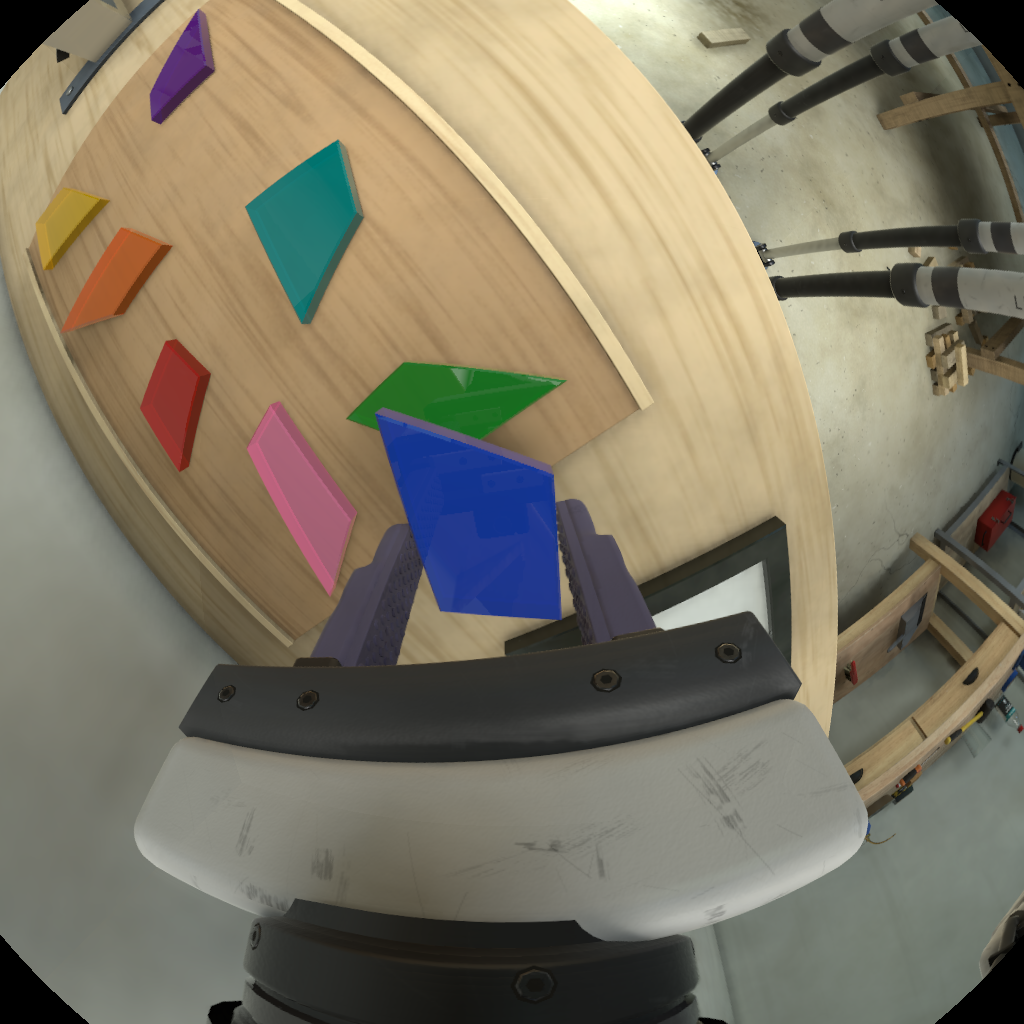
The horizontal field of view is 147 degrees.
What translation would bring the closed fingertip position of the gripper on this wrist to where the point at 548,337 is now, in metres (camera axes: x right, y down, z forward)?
(0.027, -0.092, 0.026)

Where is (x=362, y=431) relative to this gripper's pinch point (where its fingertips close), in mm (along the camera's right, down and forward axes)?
(-68, -50, 43)

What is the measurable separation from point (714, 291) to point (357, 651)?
0.228 m

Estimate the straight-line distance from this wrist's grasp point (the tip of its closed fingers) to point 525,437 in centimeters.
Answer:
6.8

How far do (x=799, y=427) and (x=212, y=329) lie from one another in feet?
1.173

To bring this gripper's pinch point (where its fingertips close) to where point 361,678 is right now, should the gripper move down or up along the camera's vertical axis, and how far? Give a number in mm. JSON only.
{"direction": "down", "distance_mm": 20}

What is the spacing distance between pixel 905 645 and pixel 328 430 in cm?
242.6

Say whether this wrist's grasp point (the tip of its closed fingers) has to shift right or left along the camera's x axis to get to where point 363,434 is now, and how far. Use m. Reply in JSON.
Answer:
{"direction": "left", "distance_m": 0.068}

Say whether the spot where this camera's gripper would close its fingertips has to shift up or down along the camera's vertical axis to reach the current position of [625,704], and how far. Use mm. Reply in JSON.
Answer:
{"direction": "down", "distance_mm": 19}

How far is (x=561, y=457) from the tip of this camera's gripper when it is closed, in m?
0.073

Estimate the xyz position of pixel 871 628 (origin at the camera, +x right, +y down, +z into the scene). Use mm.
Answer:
(1572, 509, 1196)

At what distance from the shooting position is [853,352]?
0.948 metres

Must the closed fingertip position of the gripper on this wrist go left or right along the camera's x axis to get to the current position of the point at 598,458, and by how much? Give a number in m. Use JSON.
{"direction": "right", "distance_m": 0.057}

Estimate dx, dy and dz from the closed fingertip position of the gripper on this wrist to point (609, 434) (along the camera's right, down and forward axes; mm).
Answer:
(62, -50, 56)

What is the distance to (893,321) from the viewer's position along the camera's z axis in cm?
87.9

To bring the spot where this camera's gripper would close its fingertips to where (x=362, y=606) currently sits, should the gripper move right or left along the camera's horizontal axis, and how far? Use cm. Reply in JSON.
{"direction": "left", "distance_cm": 3.1}

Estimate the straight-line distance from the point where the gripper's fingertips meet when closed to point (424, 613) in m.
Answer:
0.131

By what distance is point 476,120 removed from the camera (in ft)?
0.434

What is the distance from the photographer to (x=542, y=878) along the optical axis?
0.099 feet

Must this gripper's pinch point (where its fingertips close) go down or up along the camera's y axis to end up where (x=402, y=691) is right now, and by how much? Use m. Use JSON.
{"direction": "down", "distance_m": 0.021}
